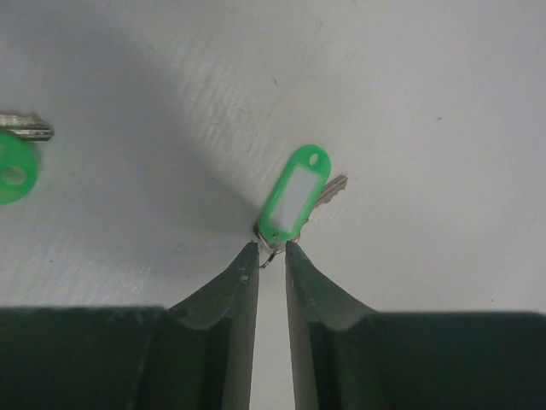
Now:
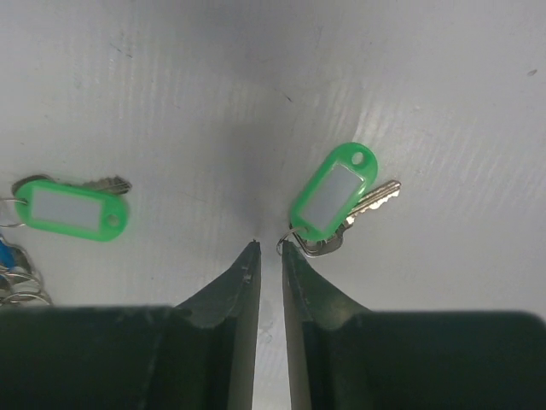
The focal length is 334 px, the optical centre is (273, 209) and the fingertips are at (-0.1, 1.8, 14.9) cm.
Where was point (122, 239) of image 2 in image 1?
[24, 205]
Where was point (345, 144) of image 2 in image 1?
[303, 147]
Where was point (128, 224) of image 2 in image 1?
[37, 184]
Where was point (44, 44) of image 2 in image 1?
out of view
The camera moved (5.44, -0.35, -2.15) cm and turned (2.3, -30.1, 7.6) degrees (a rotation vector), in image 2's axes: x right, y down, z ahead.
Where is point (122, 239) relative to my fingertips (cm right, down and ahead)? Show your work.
In image 1: (24, 205)
Lens distortion: small
Without the rotation = (24, 205) rotated by (-2.3, 30.1, -7.6) degrees = (236, 234)
Parallax in x = 236 - 122 = 114 px
Pixels from centre = 236 - 273 = -37 px
Depth = (focal length · move right - pixels from centre · move ahead) / parallax = (334 · 5.44 - (-37) · (-2.15)) / 114 = (1816.96 - 79.55) / 114 = 1737.41 / 114 = 15.2 cm
Right of the camera = (x - centre x) · depth / focal length = (122 - 273) · 15.2 / 334 = -6.9 cm
Down from the camera = (y - centre y) · depth / focal length = (239 - 209) · 15.2 / 334 = 1.4 cm
From the fingertips = (right, down, depth) - fingertips = (-6.9, 1.4, 15.2) - (-0.1, 1.8, 14.9) = (-6.8, -0.4, 0.3) cm
If I closed now, would that point be between the fingertips? no
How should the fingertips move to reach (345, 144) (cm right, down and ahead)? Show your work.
In image 1: (303, 147)
Lens distortion: small
Without the rotation = (303, 147) rotated by (-2.3, 30.1, -7.6) degrees = (497, 132)
Parallax in x = 497 - 345 = 152 px
Pixels from centre = 497 - 273 = 224 px
Depth = (focal length · move right - pixels from centre · move ahead) / parallax = (334 · 5.44 - 224 · (-2.15)) / 152 = (1816.96 - (-481.6)) / 152 = 2298.56 / 152 = 15.1 cm
Right of the camera = (x - centre x) · depth / focal length = (345 - 273) · 15.1 / 334 = 3.3 cm
Down from the camera = (y - centre y) · depth / focal length = (144 - 209) · 15.1 / 334 = -2.9 cm
From the fingertips = (right, down, depth) - fingertips = (3.3, -2.9, 15.1) - (-0.1, 1.8, 14.9) = (3.4, -4.7, 0.2) cm
If I closed now, would that point be between the fingertips? no
